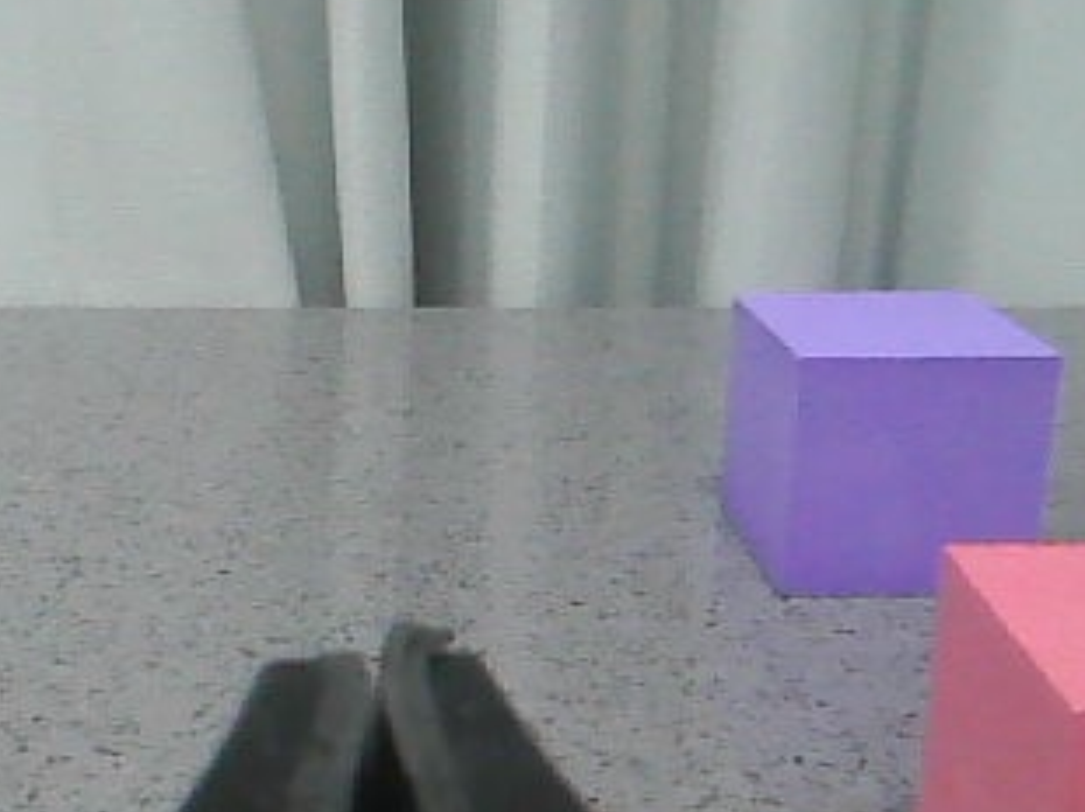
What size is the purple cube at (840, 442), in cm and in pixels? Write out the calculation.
Actual size ≈ 8.0 cm
Edges: (726, 442), (1051, 442)
Apparent size = 1051 - 726 = 325 px
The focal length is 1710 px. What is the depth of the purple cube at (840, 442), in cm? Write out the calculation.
Depth = focal length * actual size / apparent size = 1710 * 8.0 / 325 = 42.1 cm
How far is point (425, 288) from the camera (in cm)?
70.7
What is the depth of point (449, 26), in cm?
67.4
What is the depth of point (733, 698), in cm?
36.2
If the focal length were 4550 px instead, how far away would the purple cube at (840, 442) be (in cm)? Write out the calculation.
Depth = focal length * actual size / apparent size = 4550 * 8.0 / 325 = 112.0 cm
